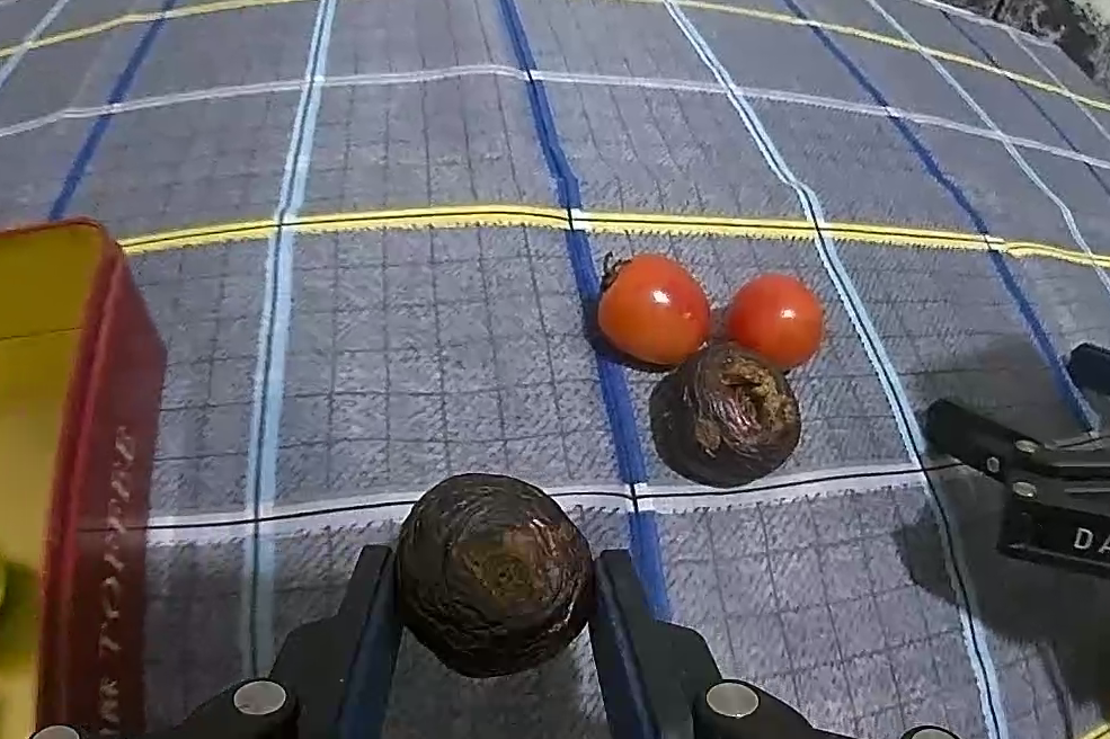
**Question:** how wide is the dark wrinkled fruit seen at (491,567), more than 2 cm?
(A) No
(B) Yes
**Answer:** B

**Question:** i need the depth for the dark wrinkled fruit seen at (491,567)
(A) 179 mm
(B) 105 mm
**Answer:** B

